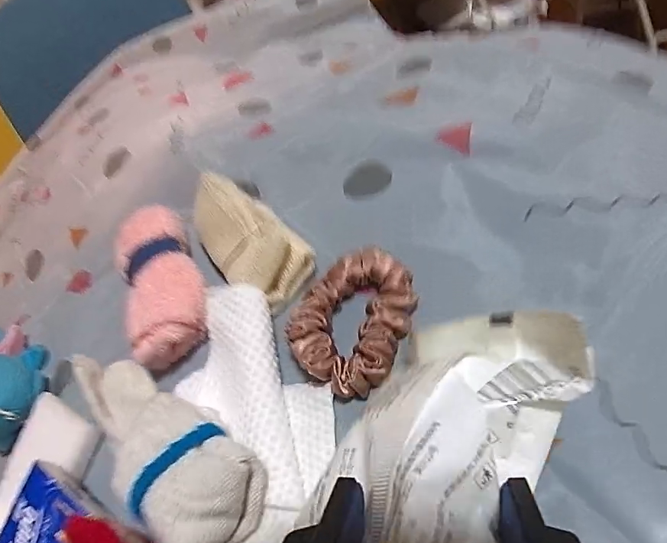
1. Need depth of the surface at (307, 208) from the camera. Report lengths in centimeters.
~29.5 cm.
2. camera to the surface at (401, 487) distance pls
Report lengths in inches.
~3.9 in.
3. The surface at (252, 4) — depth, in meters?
~0.602 m.
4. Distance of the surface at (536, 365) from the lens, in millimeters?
~136 mm.
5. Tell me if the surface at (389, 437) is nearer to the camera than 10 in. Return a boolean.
True
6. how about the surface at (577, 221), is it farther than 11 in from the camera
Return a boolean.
False
